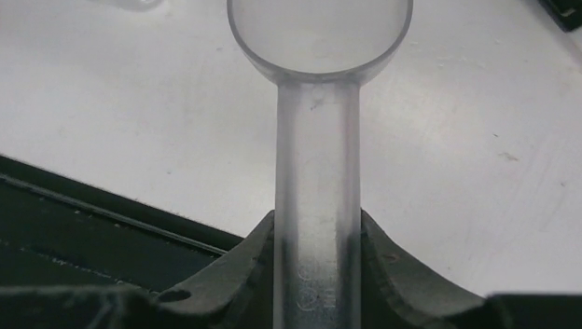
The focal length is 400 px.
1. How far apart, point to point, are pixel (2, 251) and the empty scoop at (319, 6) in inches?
20
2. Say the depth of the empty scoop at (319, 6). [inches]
4
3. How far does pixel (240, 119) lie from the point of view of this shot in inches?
16
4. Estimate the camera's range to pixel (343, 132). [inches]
5
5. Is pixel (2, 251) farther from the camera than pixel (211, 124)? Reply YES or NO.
YES
